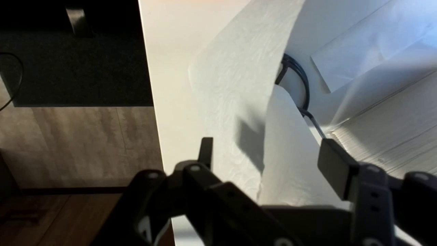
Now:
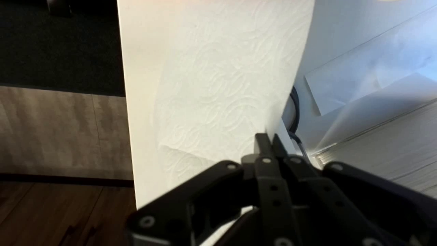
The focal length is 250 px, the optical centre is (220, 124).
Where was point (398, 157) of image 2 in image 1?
[408, 122]
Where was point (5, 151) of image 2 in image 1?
[43, 167]
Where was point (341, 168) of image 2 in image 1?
on the gripper
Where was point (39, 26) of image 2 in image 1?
[65, 48]
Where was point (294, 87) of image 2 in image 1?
[302, 69]
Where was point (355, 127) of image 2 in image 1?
[366, 101]
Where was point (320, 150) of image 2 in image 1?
[334, 126]
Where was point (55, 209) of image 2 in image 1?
[91, 218]
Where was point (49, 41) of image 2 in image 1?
[75, 62]
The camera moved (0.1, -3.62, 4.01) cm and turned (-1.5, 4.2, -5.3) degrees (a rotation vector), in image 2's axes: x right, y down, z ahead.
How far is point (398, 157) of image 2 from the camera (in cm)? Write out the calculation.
Match in image 1: (408, 122)
Lens distortion: small
With the camera's turn undone = (408, 122) rotated by (1.5, -4.2, 5.3) degrees = (380, 131)
Parallax in y = 131 - 157 = -26 px
Pixels from centre = 131 - 124 = 7 px
Depth = (focal length * move down - pixels from centre * move ahead) / parallax = (250 * (-3.62) - 7 * 4.01) / (-26) = (-905 - 28.07) / (-26) = -933.07 / (-26) = 35.9 cm
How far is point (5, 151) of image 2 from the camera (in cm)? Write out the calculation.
Match in image 1: (43, 167)
Lens distortion: small
With the camera's turn undone = (43, 167) rotated by (1.5, -4.2, 5.3) degrees = (11, 144)
Parallax in y = 144 - 151 = -7 px, too small to triangulate
Depth by eye ~ 148.0 cm
